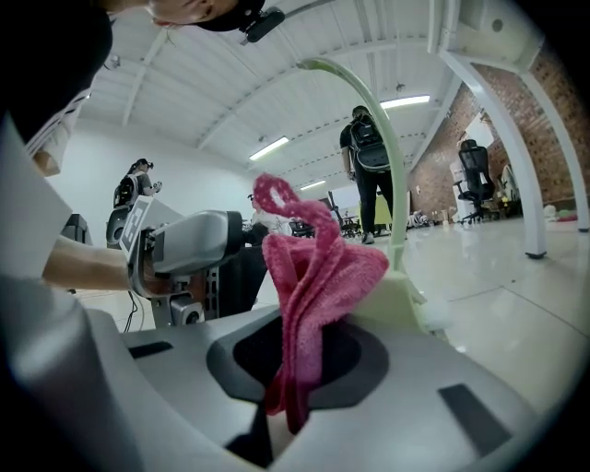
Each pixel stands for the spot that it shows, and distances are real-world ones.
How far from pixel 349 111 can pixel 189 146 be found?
12.912 ft

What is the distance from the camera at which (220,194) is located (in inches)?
129.60

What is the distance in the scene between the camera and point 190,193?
254.9cm

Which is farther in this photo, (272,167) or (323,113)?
(272,167)

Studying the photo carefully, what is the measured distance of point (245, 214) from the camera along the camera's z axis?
3.983 meters

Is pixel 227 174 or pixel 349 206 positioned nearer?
pixel 227 174

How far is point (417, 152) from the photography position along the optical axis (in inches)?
151.76

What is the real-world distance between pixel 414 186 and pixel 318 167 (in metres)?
4.327

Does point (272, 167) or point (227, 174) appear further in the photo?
point (272, 167)

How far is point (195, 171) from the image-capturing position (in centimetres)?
268.2

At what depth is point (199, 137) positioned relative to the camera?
2.527 m

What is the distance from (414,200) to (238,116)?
717.3cm

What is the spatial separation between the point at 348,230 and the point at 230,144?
4.505m

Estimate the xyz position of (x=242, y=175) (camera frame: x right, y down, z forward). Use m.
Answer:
(-1.798, -1.920, 4.088)

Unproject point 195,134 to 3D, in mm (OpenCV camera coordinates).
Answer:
(-2412, -2373, 2370)

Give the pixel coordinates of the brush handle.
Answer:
[397, 175]

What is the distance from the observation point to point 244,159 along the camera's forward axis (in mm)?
3939

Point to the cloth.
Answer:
(318, 287)

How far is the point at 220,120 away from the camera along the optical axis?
87.64 inches
